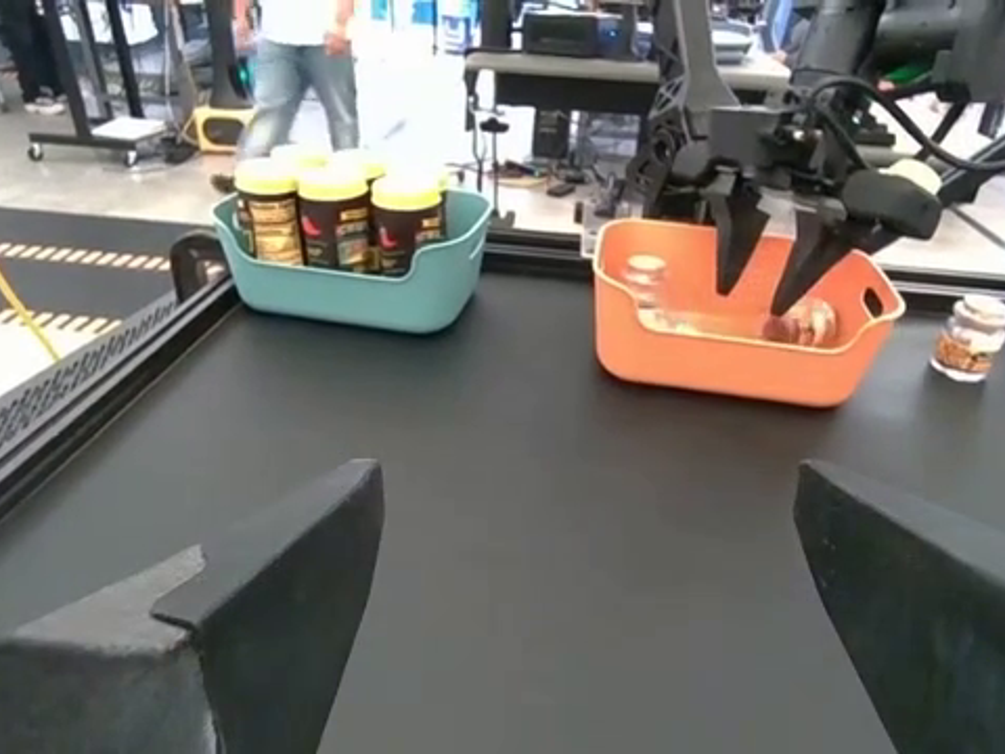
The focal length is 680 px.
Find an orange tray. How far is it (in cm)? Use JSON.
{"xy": [727, 363], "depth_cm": 46.2}
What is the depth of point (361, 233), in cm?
51.8
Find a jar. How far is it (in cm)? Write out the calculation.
Position in the image: (970, 342)
Edge pixels: (952, 378), (992, 297)
Size in the image = √((992 − 952)² + (378 − 297)²) = 90 px
True size ≈ 6.6 cm
Depth = focal length × true size ÷ size in the image = 680 × 6.6 ÷ 90 = 49.9 cm
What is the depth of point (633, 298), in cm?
44.2
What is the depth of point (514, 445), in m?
0.423
